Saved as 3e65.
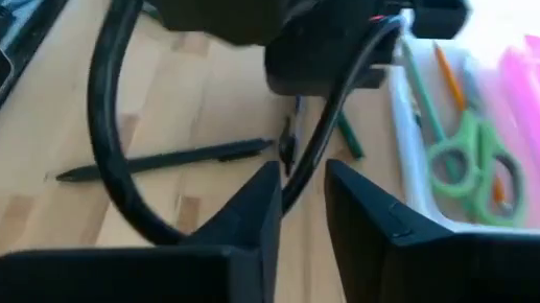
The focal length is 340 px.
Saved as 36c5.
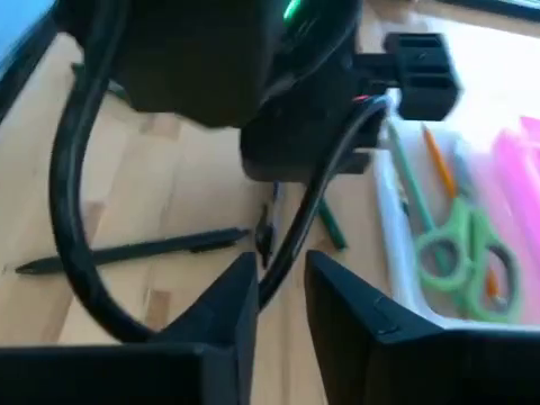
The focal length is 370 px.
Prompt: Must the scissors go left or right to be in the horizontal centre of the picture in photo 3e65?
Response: left

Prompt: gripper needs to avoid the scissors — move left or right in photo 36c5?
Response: left

